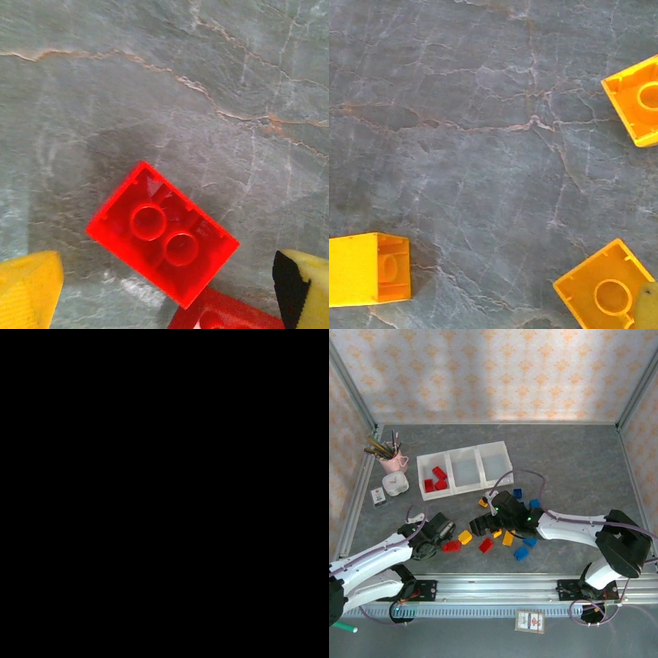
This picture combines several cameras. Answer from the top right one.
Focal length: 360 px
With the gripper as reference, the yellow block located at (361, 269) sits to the left.
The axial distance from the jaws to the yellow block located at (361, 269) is 0.058 m.
